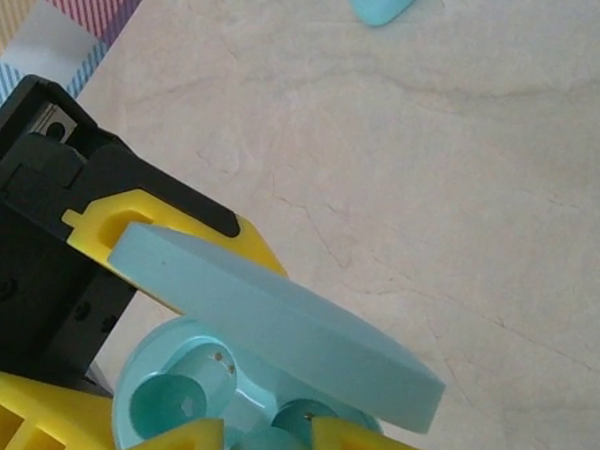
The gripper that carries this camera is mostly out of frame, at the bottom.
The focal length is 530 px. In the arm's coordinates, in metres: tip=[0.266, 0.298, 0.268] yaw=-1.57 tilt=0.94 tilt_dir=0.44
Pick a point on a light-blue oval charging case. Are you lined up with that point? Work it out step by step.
Light-blue oval charging case: pixel (256, 346)
Spot straight below the gripper: (268, 448)
Gap right in the image ~ 0.012 m (as if seen from straight overhead; perspective puts the point's pixel left of the landing spot)
Gap up in the image ~ 0.013 m
Image right, in the arm's axes = (cos(yaw), sin(yaw)) = (cos(-1.57), sin(-1.57)) = (0.001, -1.000)
Image up, in the arm's axes = (-sin(yaw), cos(yaw)) = (1.000, 0.001)
Move = gap right * image right + gap up * image up = 0.012 * (0.001, -1.000) + 0.013 * (1.000, 0.001) = (0.013, -0.012) m
Target = tip + move = (0.266, 0.298) + (0.013, -0.012) = (0.279, 0.286) m
Distance to move = sqrt(0.013**2 + (-0.012)**2) = 0.018 m
Lined up (within 0.02 m)? 0.018 < 0.02, so yes
